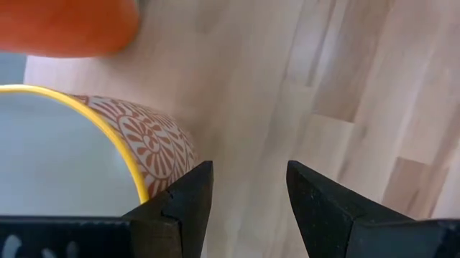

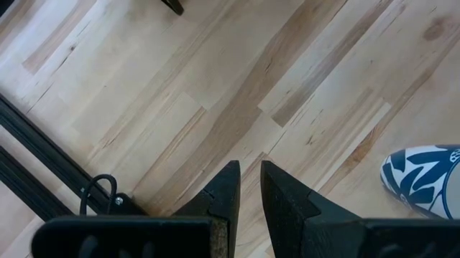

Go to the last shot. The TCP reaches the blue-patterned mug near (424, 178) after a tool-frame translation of 16.6 centimeters to the right, 5.8 centimeters down and 8.7 centimeters forward.
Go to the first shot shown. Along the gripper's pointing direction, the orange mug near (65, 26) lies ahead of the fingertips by 2.2 centimeters.
